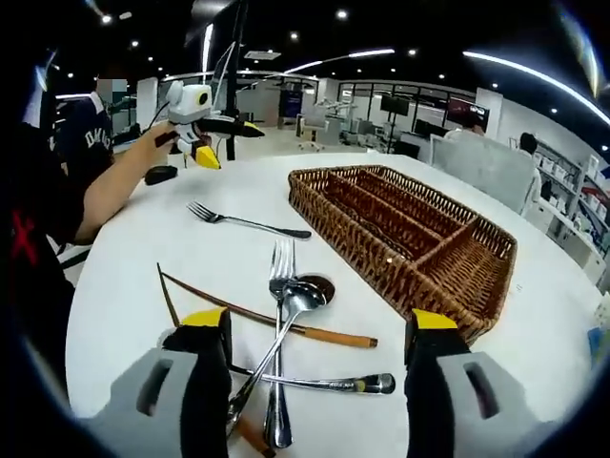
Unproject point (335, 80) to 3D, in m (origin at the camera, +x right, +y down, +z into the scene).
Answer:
(0.605, -4.396, 5.178)

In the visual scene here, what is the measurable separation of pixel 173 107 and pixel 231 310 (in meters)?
0.330

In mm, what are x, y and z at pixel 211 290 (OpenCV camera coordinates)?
(-107, 70, 176)

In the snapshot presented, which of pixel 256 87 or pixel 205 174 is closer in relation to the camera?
pixel 205 174

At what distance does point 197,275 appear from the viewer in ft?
0.619

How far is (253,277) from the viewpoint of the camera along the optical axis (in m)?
0.200

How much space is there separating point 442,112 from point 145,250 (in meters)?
5.919

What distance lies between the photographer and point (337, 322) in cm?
16.4

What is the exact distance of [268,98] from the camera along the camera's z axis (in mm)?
4963

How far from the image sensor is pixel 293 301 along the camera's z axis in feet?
0.537

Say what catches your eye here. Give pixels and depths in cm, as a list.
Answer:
- tray (381, 277): 18.7 cm
- steel utensil (318, 384): 11.2 cm
- single fork (245, 221): 28.0 cm
- spoon (302, 295): 16.7 cm

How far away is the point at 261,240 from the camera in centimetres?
25.4

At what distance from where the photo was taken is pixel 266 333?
0.483ft

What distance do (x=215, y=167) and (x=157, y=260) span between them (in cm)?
15.1

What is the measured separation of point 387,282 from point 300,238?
0.129 meters

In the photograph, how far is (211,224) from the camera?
27.1cm

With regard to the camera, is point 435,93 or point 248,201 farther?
point 435,93

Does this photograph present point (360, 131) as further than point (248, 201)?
Yes
